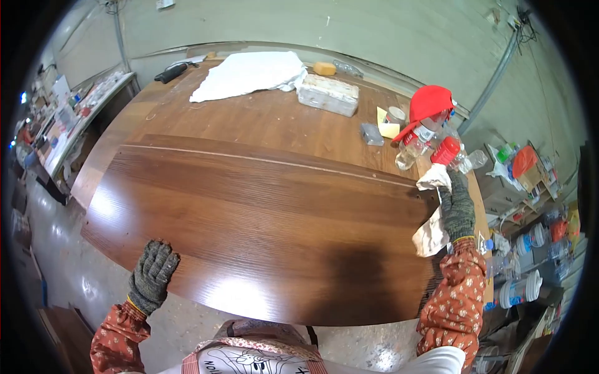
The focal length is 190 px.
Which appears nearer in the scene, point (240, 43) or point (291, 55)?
point (291, 55)

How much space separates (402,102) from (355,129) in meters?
0.49

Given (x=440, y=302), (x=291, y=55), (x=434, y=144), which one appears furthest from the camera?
(x=291, y=55)

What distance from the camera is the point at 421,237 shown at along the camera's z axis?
373 mm

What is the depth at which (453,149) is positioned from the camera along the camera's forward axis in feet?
1.85

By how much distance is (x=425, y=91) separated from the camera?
18.23 inches

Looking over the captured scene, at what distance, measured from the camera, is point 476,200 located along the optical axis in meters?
0.63

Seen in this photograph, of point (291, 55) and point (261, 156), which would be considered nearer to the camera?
point (261, 156)

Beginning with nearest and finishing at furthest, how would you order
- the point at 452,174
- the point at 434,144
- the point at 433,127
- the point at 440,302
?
1. the point at 440,302
2. the point at 452,174
3. the point at 433,127
4. the point at 434,144

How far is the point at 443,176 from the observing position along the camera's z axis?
319 millimetres

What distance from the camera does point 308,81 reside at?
2.207 ft

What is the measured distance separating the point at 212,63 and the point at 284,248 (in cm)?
125.1

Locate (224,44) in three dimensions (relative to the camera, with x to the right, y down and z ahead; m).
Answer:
(-0.531, -1.010, 0.971)

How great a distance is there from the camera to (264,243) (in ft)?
1.13

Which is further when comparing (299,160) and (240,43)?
(240,43)

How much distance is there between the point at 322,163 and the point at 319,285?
0.28 metres

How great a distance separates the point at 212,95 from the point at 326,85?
1.683 ft

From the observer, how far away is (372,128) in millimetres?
682

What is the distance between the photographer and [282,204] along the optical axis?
38.4 cm

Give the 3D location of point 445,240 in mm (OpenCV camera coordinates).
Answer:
(334, 118, 339)

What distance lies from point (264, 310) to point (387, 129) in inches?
28.80

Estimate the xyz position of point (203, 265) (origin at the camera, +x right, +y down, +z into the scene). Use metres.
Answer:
(-0.184, 0.142, 0.309)

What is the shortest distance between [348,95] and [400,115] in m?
0.22
